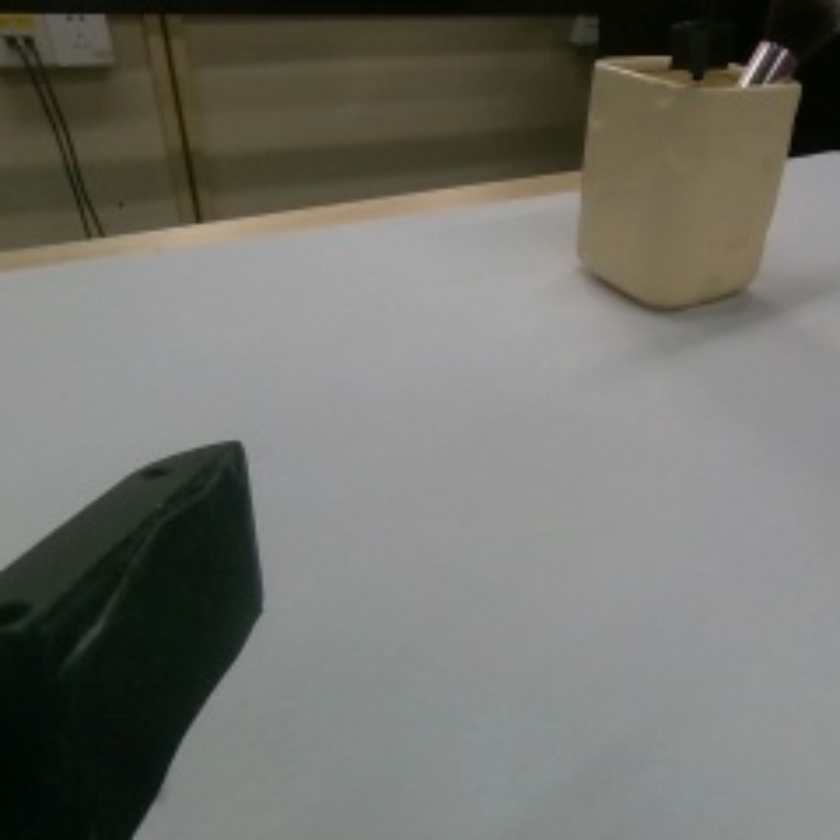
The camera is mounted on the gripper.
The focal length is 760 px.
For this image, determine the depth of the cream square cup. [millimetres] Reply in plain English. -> Looking through the camera, the cream square cup is about 337 millimetres away.
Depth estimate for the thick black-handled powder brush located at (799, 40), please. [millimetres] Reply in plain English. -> The camera is separated from the thick black-handled powder brush located at (799, 40) by 352 millimetres.
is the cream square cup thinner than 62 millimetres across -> Nope
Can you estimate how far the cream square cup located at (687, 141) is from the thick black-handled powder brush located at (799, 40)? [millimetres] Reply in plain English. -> Going straight from the thick black-handled powder brush located at (799, 40) to the cream square cup located at (687, 141) covers 79 millimetres.
